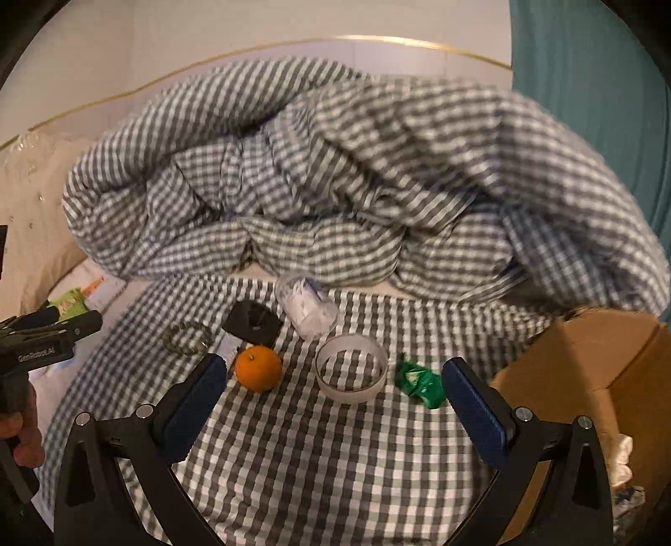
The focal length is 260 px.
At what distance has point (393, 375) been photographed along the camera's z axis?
29.2cm

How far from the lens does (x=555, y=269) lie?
0.243m

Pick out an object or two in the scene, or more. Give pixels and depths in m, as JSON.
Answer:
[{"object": "tape roll", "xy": [351, 368], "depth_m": 0.304}]

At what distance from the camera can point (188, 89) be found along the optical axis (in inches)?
10.60

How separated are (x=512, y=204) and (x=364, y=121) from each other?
0.220 metres

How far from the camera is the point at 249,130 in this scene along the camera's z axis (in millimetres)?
401

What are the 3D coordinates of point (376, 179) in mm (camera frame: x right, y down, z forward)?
(52, -132, 314)

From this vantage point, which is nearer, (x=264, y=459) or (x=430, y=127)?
(x=264, y=459)

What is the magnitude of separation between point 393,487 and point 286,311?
25.5 centimetres

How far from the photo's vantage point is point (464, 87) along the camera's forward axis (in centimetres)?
20.7

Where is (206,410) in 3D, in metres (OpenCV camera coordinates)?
(-0.050, 0.050, 0.083)

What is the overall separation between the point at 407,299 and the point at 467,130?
0.824 feet

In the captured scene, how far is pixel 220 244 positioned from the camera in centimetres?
40.6

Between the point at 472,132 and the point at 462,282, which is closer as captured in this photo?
the point at 472,132

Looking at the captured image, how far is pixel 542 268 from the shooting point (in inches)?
10.27

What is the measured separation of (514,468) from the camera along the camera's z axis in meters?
0.043

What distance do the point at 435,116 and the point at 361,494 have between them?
40.1 centimetres

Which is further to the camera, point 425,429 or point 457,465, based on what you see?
point 425,429
